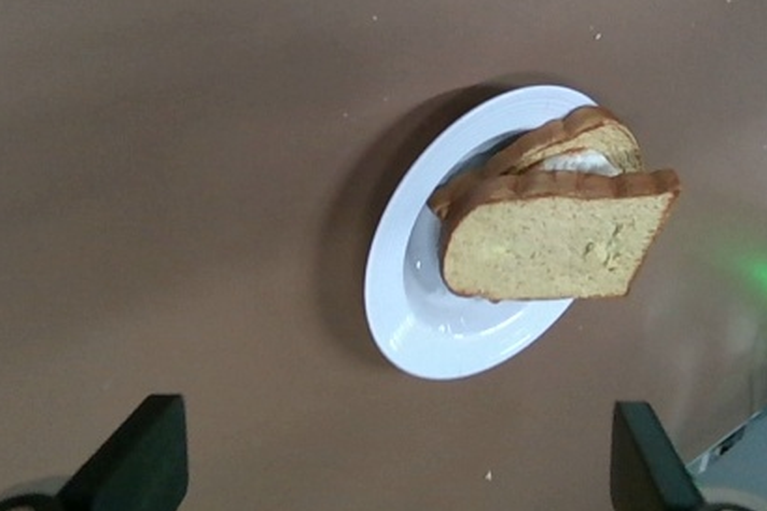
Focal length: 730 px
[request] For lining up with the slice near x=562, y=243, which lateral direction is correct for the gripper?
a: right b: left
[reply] a
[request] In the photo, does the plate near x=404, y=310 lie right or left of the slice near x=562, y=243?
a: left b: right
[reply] a
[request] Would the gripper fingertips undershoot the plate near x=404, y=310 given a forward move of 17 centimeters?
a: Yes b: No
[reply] a
